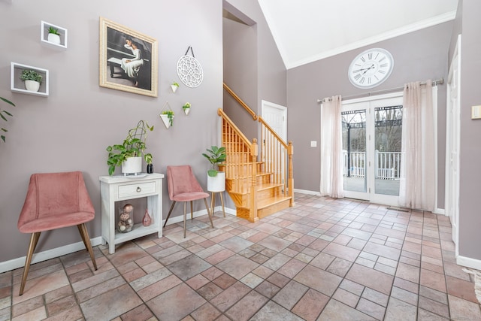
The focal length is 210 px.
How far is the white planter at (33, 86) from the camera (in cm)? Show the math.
Edges: (24, 86), (40, 86)
Actual span ≈ 13.8 cm
Apparent span = 40 − 24 = 16 px
Distance from the camera = focal length × actual span / apparent span = 210 × 13.8 / 16 = 181.1 cm
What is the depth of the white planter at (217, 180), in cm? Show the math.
Edges: (217, 171), (217, 192)
Actual span ≈ 31.4 cm
Apparent span = 192 − 171 = 21 px
Distance from the camera = focal length × actual span / apparent span = 210 × 31.4 / 21 = 314.0 cm
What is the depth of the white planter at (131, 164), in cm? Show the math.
Edges: (121, 165), (142, 165)
Actual span ≈ 23.0 cm
Apparent span = 142 − 121 = 21 px
Distance from the camera = focal length × actual span / apparent span = 210 × 23.0 / 21 = 230.0 cm
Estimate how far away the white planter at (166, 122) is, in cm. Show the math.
Edges: (166, 114), (166, 128)
Actual span ≈ 19.7 cm
Apparent span = 128 − 114 = 14 px
Distance from the camera = focal length × actual span / apparent span = 210 × 19.7 / 14 = 295.5 cm
